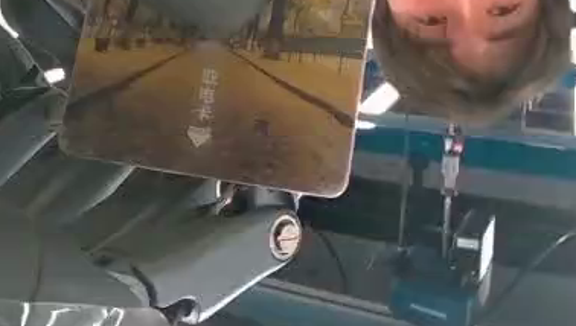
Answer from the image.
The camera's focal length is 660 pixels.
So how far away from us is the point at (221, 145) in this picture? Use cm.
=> 12
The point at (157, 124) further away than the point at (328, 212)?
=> No.
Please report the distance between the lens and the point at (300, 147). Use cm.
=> 12
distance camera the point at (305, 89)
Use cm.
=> 12
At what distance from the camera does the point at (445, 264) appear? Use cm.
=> 212
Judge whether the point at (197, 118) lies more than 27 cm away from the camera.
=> No.
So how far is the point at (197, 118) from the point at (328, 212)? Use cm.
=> 361
